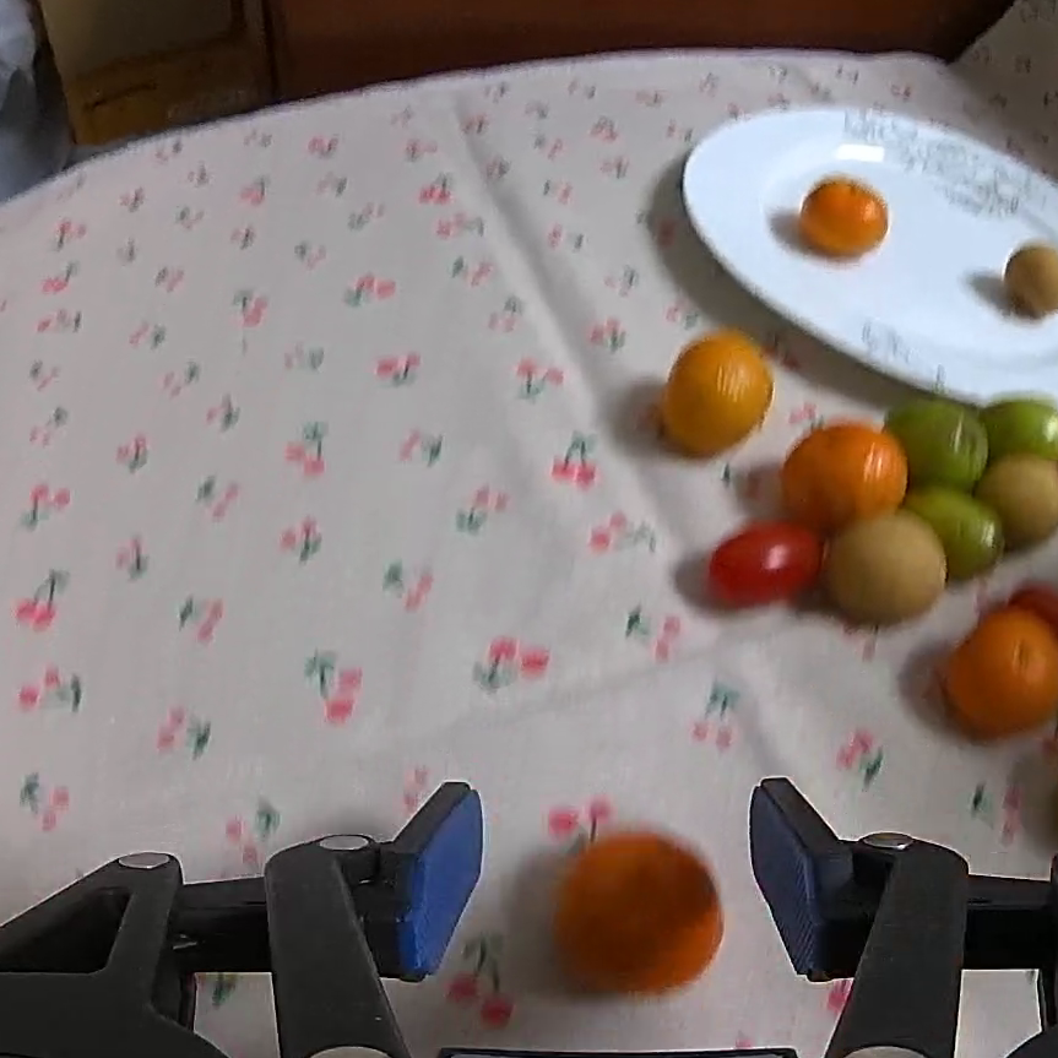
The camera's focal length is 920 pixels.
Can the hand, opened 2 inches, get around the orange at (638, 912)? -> yes
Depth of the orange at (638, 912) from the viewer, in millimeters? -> 158 millimeters
